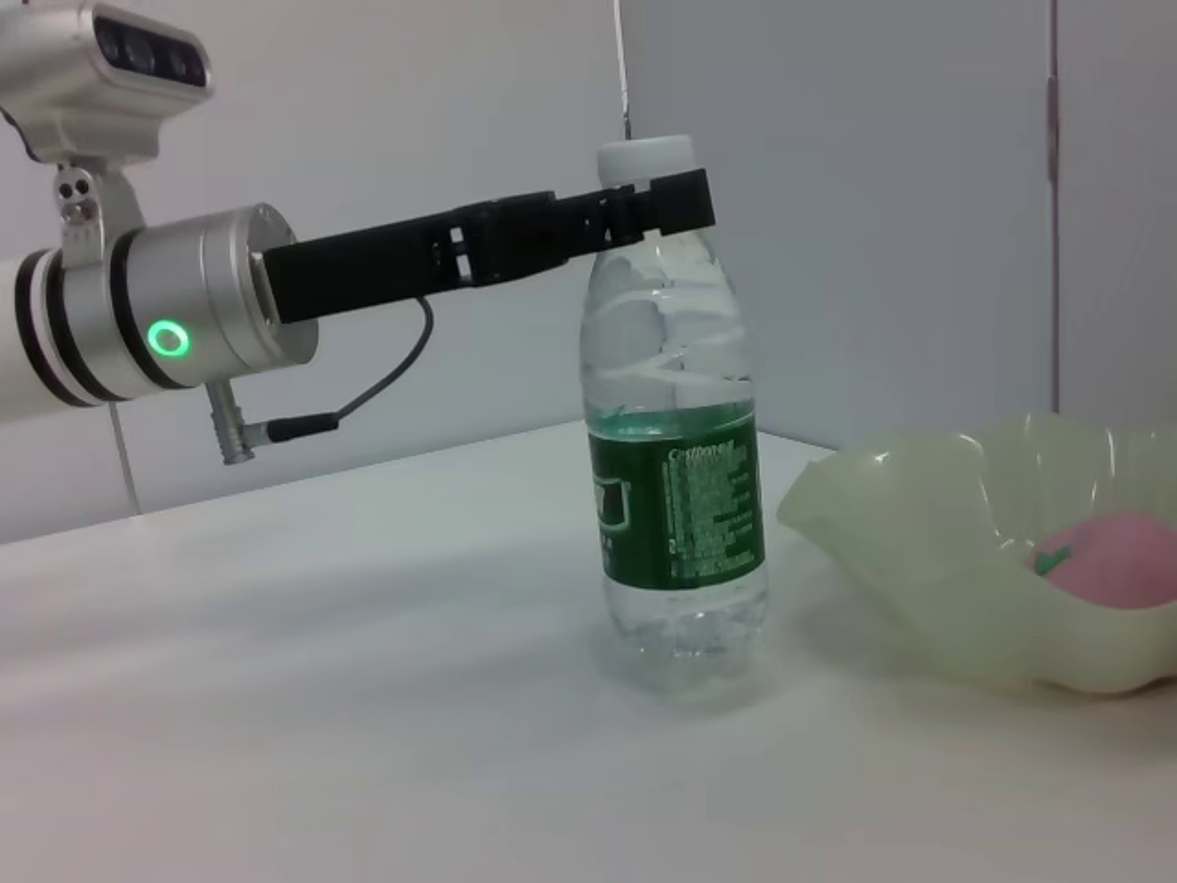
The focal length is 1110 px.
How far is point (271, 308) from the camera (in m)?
0.391
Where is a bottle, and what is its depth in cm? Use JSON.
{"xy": [664, 339], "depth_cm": 38.8}
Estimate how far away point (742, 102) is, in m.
0.751
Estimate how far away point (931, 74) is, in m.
0.590
